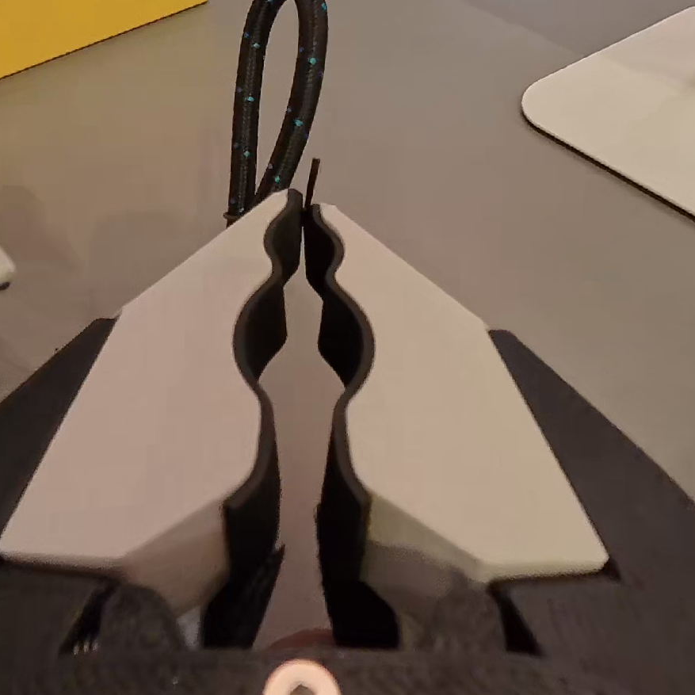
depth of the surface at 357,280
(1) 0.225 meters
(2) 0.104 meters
(2)
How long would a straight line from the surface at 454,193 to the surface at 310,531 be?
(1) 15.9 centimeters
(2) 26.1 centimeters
(1)
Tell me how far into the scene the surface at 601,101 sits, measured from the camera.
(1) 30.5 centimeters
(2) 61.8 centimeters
(1)
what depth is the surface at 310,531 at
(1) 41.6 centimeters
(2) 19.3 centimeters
(2)
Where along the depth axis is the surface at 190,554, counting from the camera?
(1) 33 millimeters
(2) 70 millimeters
(2)
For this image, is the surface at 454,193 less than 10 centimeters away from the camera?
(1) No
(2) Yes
(1)
